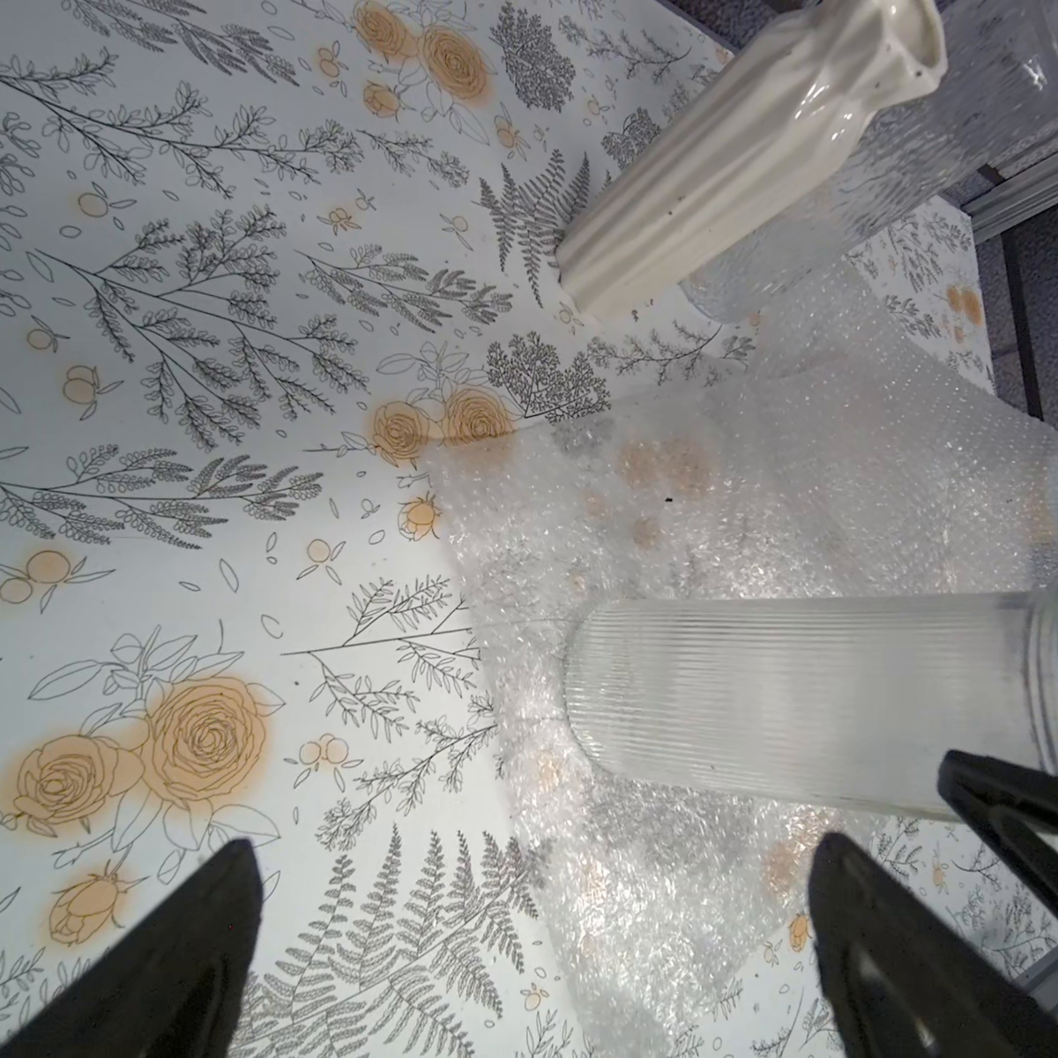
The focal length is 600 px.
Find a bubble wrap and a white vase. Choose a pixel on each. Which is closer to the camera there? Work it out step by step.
Bubble wrap: pixel (839, 475), depth ~ 45.8 cm
White vase: pixel (839, 60), depth ~ 21.1 cm
Compare the depths: 21.1 < 45.8
Answer: white vase
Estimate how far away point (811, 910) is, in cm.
9.7
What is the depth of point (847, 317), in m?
0.490
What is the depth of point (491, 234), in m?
0.323
